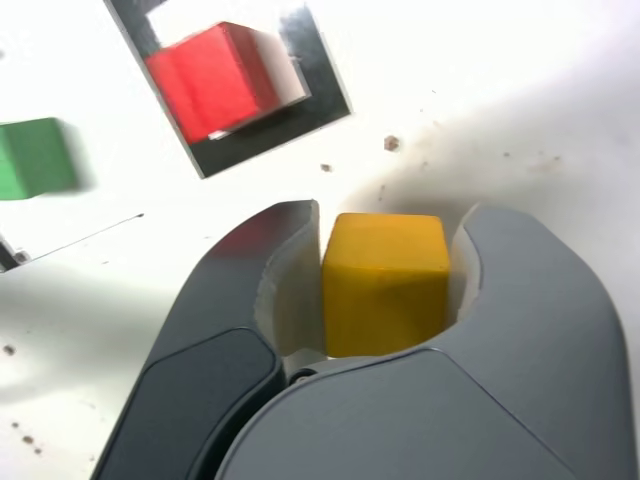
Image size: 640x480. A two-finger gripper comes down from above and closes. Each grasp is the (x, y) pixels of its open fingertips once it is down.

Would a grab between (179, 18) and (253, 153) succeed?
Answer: Yes

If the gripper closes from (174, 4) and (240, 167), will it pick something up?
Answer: Yes

